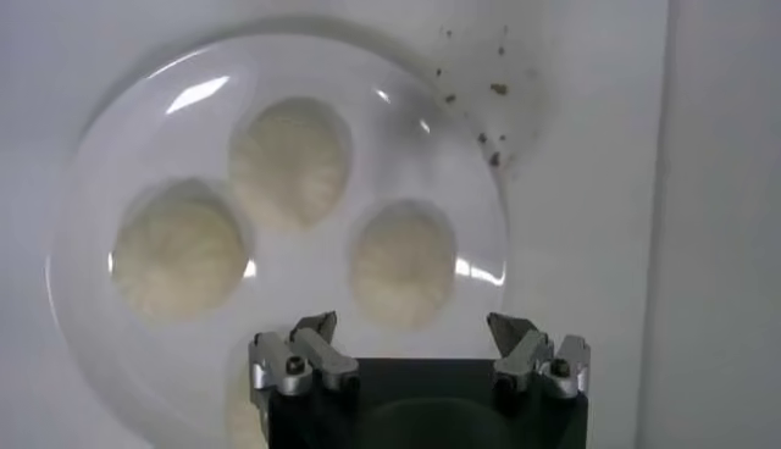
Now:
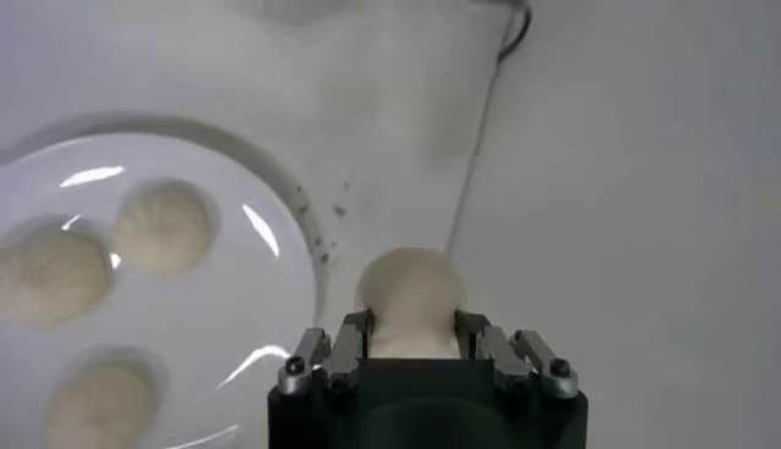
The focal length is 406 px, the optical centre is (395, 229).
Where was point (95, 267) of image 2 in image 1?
[225, 236]
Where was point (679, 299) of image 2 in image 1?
out of view
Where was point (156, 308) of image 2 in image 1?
[307, 269]
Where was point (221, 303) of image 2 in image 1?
[381, 247]
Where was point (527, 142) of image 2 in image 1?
out of view
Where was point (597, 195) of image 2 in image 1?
out of view
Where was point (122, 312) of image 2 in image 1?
[271, 283]
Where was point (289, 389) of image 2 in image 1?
on the gripper
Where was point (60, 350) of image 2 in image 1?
[219, 340]
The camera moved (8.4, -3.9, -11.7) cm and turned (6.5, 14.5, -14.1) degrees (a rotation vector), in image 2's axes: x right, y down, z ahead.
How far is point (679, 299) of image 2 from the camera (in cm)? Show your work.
In image 1: out of view, so can't triangulate
Depth ~ 71.5 cm
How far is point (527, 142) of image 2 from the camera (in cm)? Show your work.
In image 1: out of view, so can't triangulate
Depth ~ 56.0 cm
